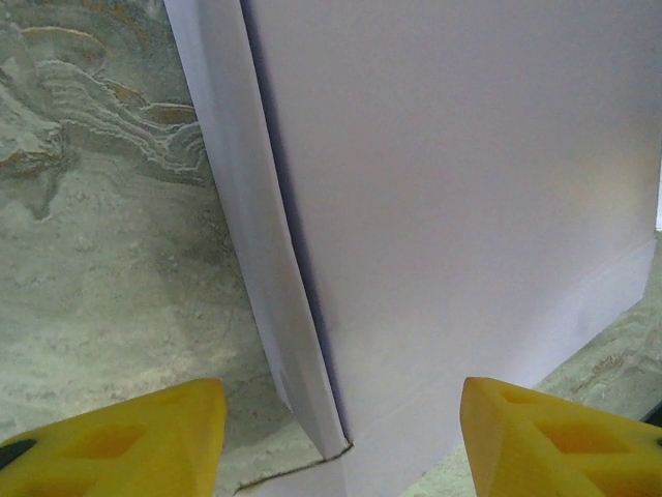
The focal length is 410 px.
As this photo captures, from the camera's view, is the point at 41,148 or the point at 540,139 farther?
the point at 540,139

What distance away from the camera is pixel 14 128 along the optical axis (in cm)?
9.4

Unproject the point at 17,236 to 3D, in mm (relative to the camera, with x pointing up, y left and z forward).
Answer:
(3, 78, 98)

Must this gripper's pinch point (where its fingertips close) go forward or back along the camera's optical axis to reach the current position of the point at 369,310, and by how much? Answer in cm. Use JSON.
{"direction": "forward", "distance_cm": 2.0}

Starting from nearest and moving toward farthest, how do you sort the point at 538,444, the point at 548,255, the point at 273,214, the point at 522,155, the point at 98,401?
the point at 538,444 → the point at 273,214 → the point at 98,401 → the point at 522,155 → the point at 548,255

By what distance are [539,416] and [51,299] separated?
0.115 m

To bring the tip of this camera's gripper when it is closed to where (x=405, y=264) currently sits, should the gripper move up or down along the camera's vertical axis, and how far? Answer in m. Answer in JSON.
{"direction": "up", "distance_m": 0.031}

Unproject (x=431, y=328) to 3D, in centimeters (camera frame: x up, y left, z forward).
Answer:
(-2.5, -3.0, 12.9)

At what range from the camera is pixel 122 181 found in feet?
0.353

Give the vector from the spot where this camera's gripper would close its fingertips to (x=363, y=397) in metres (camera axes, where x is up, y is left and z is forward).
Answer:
(-0.008, -0.007, 0.025)

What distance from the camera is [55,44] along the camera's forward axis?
0.095 meters

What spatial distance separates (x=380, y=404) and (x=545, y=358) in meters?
0.092

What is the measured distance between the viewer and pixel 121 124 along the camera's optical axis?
0.105m

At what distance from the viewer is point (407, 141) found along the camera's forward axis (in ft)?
0.361

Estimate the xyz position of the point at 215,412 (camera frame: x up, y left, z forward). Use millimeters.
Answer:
(-36, 26, 88)

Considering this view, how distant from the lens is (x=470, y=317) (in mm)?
138

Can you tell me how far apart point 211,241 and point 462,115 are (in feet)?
0.276

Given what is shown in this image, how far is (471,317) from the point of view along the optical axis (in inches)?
5.46

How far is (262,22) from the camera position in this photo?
3.31 inches

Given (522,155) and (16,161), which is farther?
(522,155)

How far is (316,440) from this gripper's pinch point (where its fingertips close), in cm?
3.3

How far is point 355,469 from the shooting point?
12.2 cm

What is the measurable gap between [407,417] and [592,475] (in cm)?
7.9

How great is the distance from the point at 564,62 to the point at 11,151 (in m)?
0.169

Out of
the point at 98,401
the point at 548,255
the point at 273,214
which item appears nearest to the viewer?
the point at 273,214

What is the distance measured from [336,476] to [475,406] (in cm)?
5.8

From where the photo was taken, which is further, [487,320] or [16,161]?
[487,320]
